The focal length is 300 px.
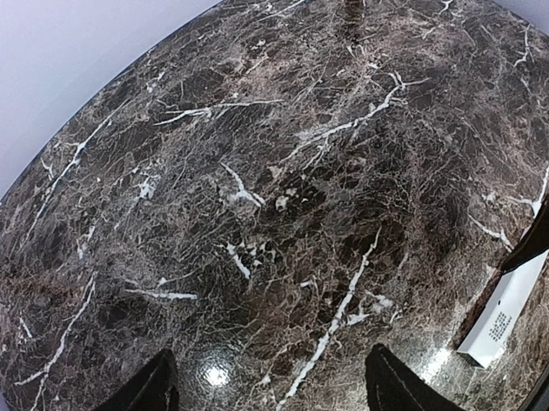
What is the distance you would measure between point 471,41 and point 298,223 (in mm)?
401

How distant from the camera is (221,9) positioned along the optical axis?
1.488ft

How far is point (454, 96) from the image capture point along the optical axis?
0.313 m

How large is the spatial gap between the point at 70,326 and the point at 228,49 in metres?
0.429

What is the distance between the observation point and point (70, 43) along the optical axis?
1.140 feet

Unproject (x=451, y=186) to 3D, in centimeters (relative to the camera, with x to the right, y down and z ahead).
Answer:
(18.3, -2.0, 27.2)

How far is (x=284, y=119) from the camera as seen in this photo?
1.087 ft

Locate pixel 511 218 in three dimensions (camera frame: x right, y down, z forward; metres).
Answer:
(0.251, 0.014, 0.247)

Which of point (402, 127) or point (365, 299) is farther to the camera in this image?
point (402, 127)

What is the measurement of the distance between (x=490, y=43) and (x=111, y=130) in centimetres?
60.1

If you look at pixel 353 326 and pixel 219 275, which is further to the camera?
pixel 219 275

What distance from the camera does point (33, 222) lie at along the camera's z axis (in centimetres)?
34.1

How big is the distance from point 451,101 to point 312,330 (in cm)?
31.0

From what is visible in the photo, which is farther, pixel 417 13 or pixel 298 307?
pixel 417 13

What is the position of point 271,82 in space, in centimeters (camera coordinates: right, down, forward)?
(-0.3, -15.5, 35.7)

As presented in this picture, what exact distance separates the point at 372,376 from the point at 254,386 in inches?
7.24

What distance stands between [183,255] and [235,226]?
6.1 cm

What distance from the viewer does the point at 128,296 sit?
0.914 ft

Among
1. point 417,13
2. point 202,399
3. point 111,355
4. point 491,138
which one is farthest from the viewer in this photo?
point 417,13

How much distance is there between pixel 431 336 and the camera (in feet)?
0.732

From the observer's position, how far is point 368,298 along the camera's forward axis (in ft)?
0.808

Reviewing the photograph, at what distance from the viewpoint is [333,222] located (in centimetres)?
27.8

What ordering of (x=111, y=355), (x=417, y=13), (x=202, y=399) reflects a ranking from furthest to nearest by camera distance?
(x=417, y=13) > (x=111, y=355) > (x=202, y=399)
